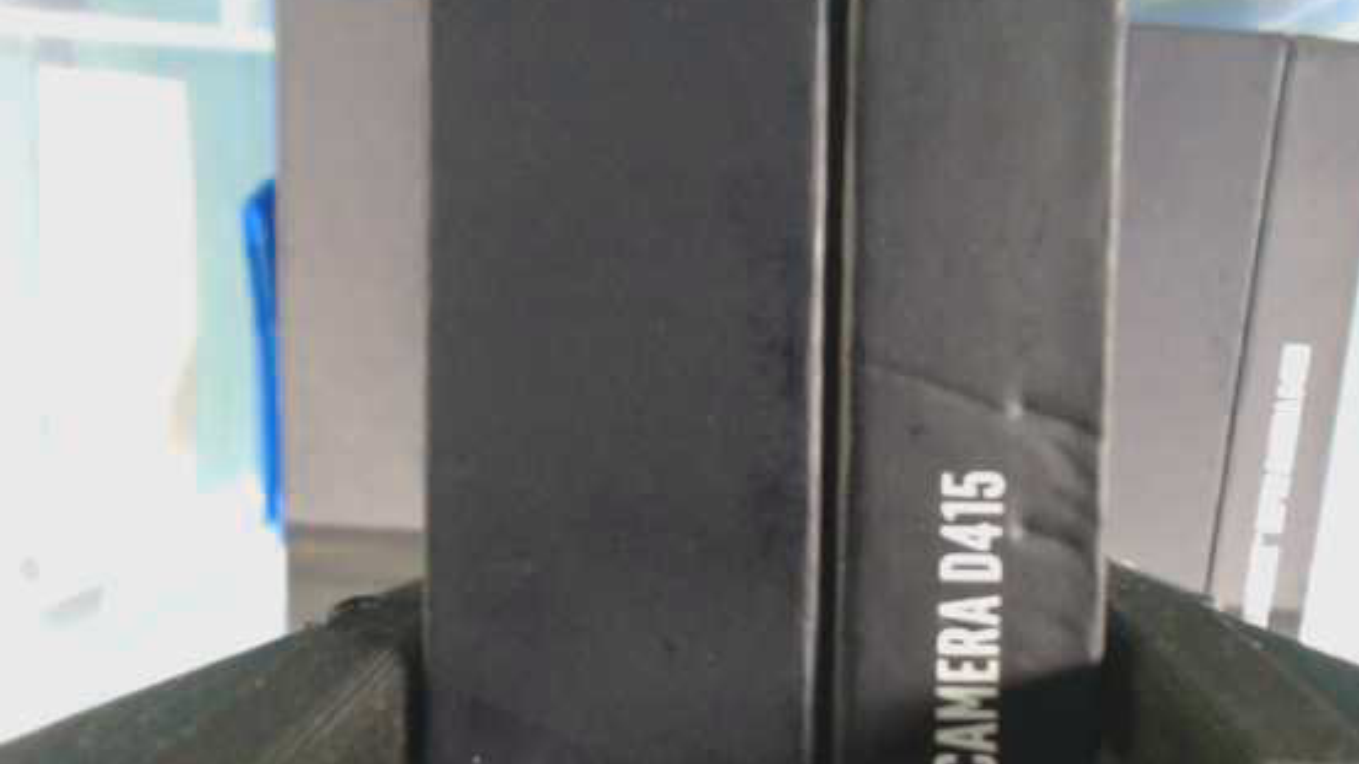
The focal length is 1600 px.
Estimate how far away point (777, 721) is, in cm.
12.5
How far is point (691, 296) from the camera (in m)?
0.121
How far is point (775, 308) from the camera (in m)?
0.121
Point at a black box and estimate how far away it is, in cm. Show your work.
Position in the image: (986, 8)
Endpoints: (844, 476), (1099, 483)
Size in the image = sqrt((1099 - 844)^2 + (483 - 476)^2) = 255 px
Physical size: about 2.0 cm
Depth = focal length * physical size / size in the image = 1600 * 2.0 / 255 = 12.5 cm
